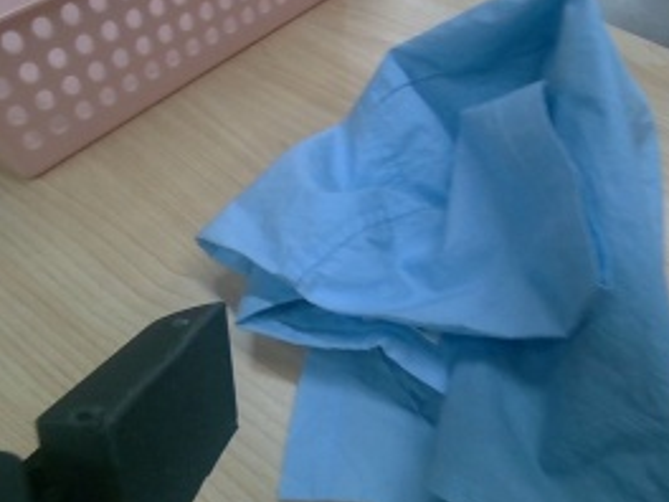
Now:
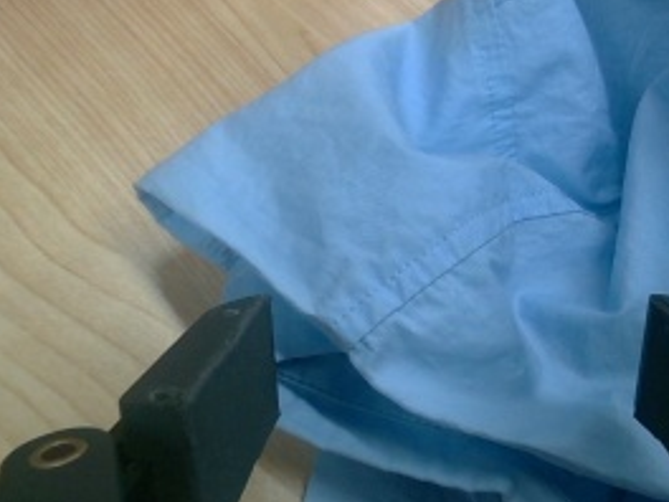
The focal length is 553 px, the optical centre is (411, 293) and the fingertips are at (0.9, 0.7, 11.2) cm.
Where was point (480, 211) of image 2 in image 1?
[359, 215]
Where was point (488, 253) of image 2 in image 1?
[366, 234]
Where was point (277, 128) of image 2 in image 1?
[259, 196]
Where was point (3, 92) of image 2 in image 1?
[128, 210]
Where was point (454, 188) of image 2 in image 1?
[343, 205]
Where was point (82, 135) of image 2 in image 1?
[168, 224]
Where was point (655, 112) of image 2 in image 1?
[462, 147]
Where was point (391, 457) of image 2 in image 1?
[329, 342]
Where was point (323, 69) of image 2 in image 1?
[280, 163]
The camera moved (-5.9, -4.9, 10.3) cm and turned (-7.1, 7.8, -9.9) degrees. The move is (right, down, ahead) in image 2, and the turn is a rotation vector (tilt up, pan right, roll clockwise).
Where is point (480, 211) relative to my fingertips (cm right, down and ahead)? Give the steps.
Match in image 1: (359, 215)
Lens distortion: small
With the camera's turn undone = (359, 215) rotated by (7.1, -7.8, 9.9) degrees = (301, 126)
Shift in x = 301 - 480 = -179 px
Pixels from centre = 301 - 411 = -110 px
Depth = (focal length · move right - pixels from centre · move ahead) / shift = (553 · (-5.9) - (-110) · 10.3) / (-179) = (-3262.7 - (-1133)) / (-179) = -2129.7 / (-179) = 11.9 cm
Right of the camera = (x - centre x) · depth / focal length = (480 - 411) · 11.9 / 553 = 1.5 cm
Down from the camera = (y - centre y) · depth / focal length = (211 - 293) · 11.9 / 553 = -1.8 cm
From the fingertips = (right, down, depth) - fingertips = (1.5, -1.8, 11.9) - (0.9, 0.7, 11.2) = (0.6, -2.5, 0.7) cm
Between the fingers? no
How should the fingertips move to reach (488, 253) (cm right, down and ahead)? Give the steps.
Match in image 1: (366, 234)
Lens distortion: small
With the camera's turn undone = (366, 234) rotated by (7.1, -7.8, 9.9) degrees = (305, 148)
Shift in x = 305 - 488 = -183 px
Pixels from centre = 305 - 411 = -106 px
Depth = (focal length · move right - pixels from centre · move ahead) / shift = (553 · (-5.9) - (-106) · 10.3) / (-183) = (-3262.7 - (-1091.8)) / (-183) = -2170.9 / (-183) = 11.9 cm
Right of the camera = (x - centre x) · depth / focal length = (488 - 411) · 11.9 / 553 = 1.7 cm
Down from the camera = (y - centre y) · depth / focal length = (253 - 293) · 11.9 / 553 = -0.9 cm
From the fingertips = (right, down, depth) - fingertips = (1.7, -0.9, 11.9) - (0.9, 0.7, 11.2) = (0.8, -1.6, 0.7) cm
Between the fingers? maybe
